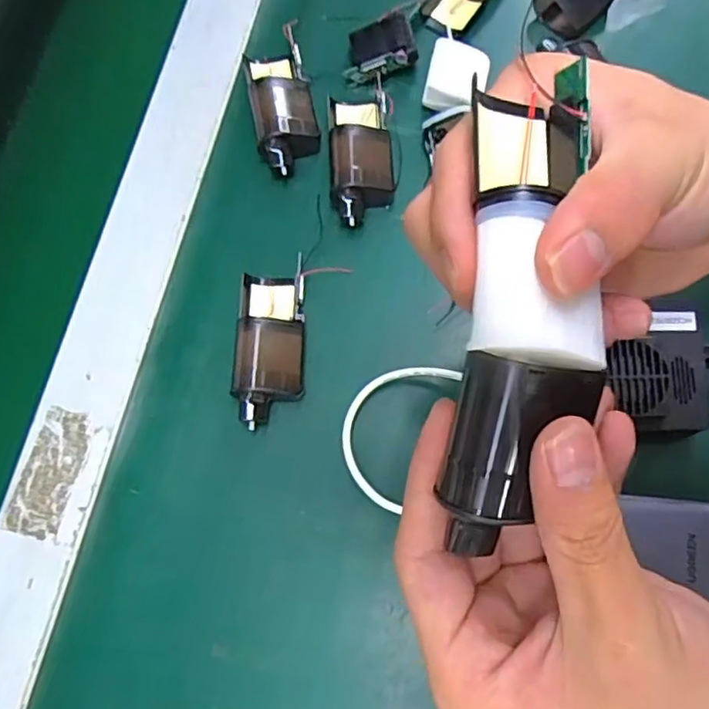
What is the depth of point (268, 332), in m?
0.335
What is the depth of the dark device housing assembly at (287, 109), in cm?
38.3
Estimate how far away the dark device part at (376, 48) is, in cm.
39.2
